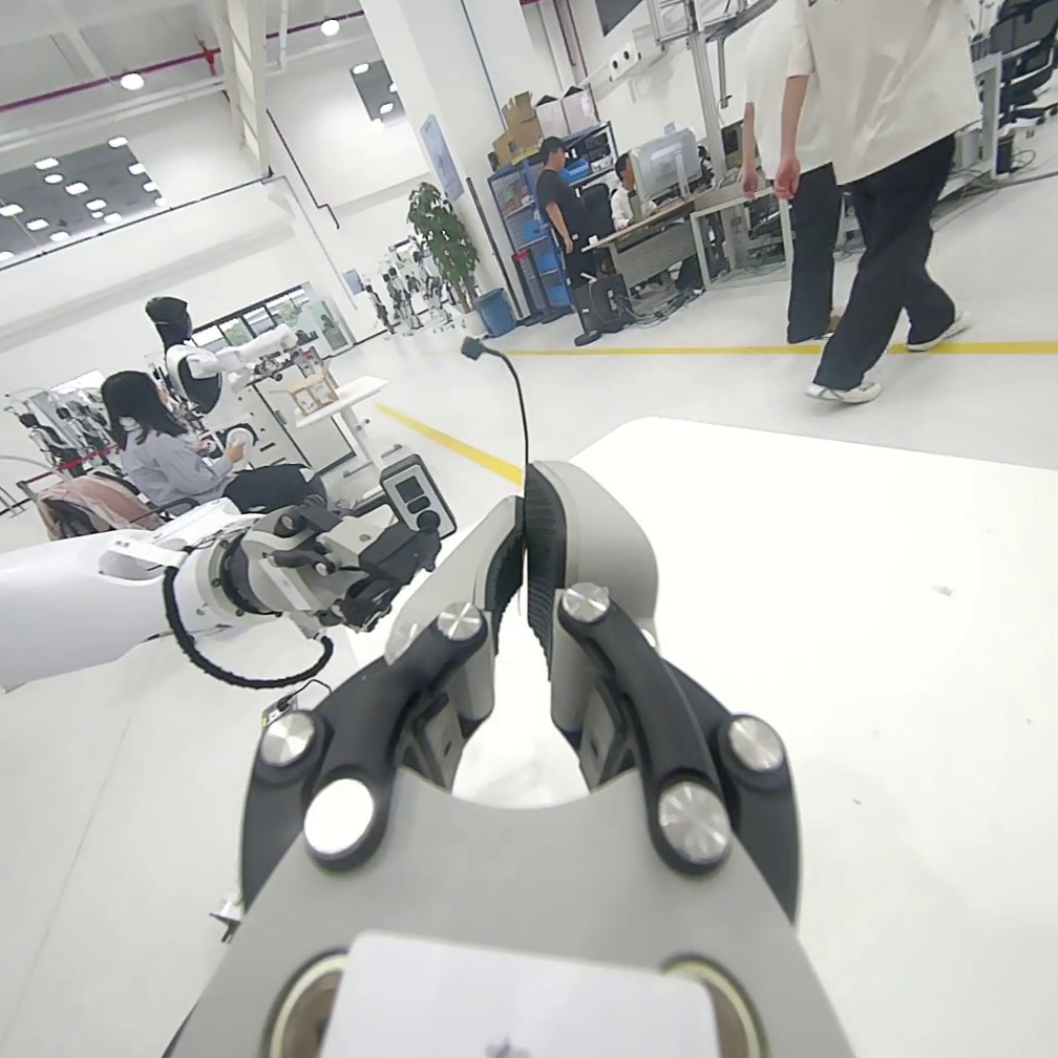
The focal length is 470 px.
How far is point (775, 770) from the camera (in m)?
0.066
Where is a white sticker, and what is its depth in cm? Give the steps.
Pixel: (505, 1021)
Opposite edges: (334, 1006), (714, 1006)
Size in the image = 714 - 334 = 380 px
Actual size ≈ 3.6 cm
Depth = focal length × actual size / size in the image = 470 × 3.6 / 380 = 4.5 cm
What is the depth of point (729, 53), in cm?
388.3
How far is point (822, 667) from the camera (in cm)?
34.4
